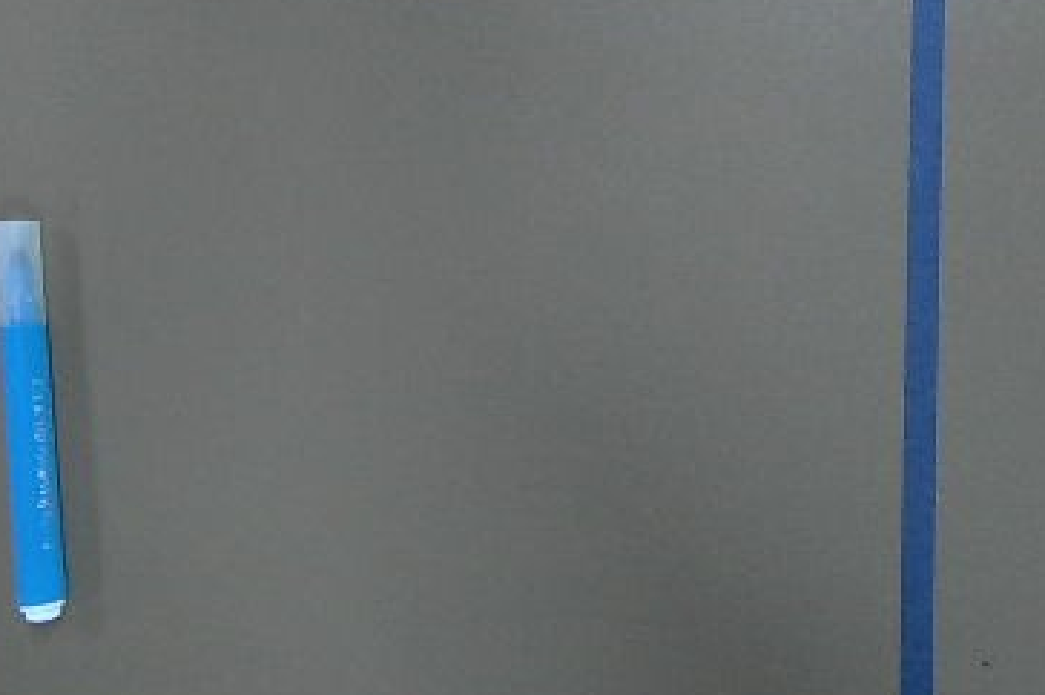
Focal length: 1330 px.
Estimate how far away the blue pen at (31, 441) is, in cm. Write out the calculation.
Actual size: about 13.3 cm
Opposite edges: (17, 221), (43, 622)
Size in pixels = sqrt((43 - 17)^2 + (622 - 221)^2) = 402 px
Depth = focal length * actual size / size in pixels = 1330 * 13.3 / 402 = 44.0 cm
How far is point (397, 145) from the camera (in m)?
0.44
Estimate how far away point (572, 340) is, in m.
0.43
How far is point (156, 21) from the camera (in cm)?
45.5
